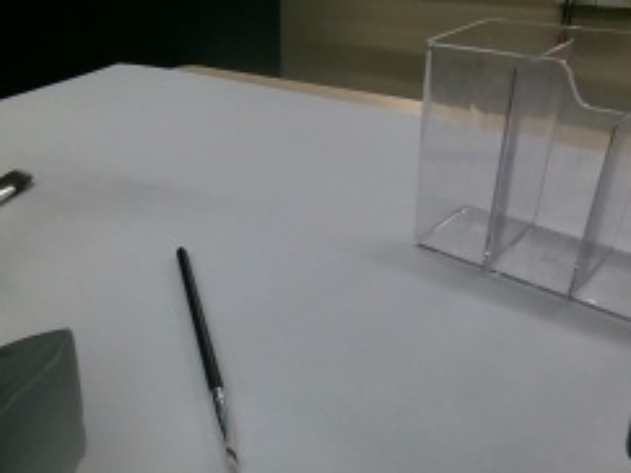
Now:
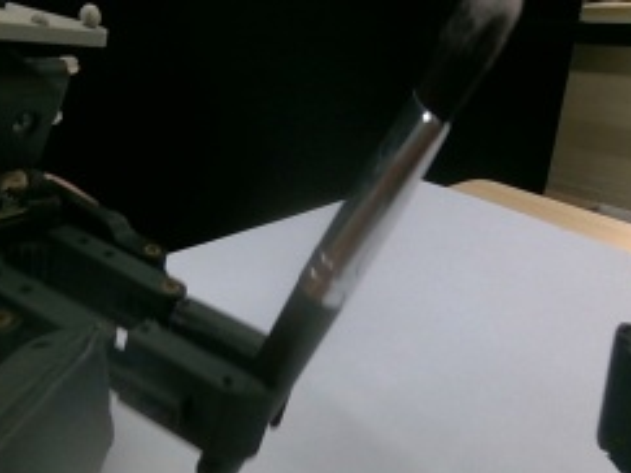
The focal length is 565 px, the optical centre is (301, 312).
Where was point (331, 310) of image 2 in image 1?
moved
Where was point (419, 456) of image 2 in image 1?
[92, 221]
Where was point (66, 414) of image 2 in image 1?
on the gripper
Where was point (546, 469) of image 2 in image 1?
[188, 210]
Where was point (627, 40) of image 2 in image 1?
out of view
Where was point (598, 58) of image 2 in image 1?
out of view
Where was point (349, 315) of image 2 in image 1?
[45, 155]
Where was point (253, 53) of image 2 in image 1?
out of view
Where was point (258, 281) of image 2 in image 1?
out of view
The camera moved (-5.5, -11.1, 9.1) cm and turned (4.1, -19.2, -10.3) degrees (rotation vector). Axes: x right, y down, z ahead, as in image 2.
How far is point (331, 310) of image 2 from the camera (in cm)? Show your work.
In image 1: it moved, so can't triangulate
Depth ~ 12.4 cm
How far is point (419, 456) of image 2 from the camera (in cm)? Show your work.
In image 1: (92, 221)
Lens distortion: small
With the camera's turn undone = (92, 221) rotated by (-4.1, 19.2, 10.3) degrees = (305, 249)
Disparity in y = 249 - 456 = -207 px
Pixels from centre = 249 - 312 = -63 px
Depth = (focal length * move down - pixels from centre * move ahead) / disparity = (565 * (-11.1) - (-63) * 9.1) / (-207) = (-6271.5 - (-573.3)) / (-207) = -5698.2 / (-207) = 27.5 cm
